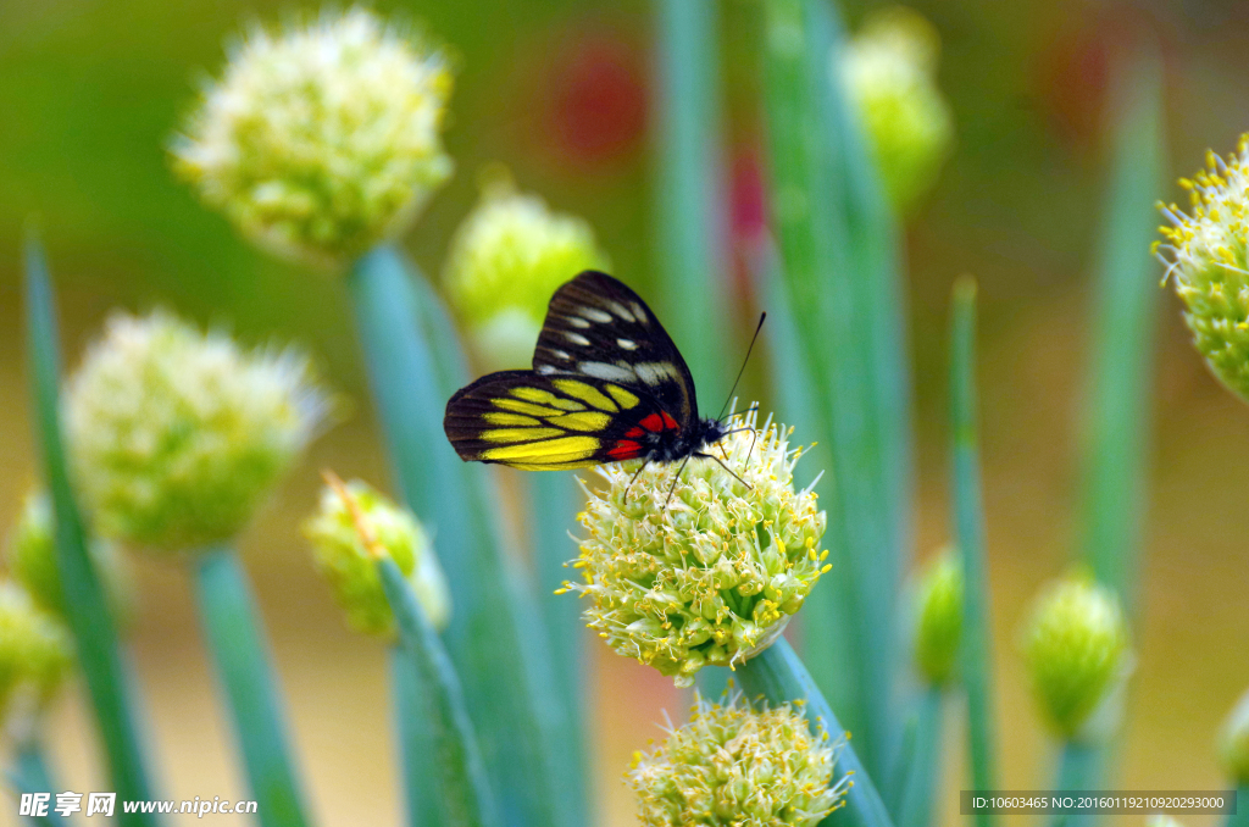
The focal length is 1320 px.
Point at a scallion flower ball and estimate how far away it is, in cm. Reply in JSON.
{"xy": [700, 554], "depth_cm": 17.9}
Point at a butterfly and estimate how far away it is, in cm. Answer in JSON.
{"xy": [587, 390], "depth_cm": 20.9}
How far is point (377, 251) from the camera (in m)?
0.26
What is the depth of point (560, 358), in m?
0.21
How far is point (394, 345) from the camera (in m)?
0.25
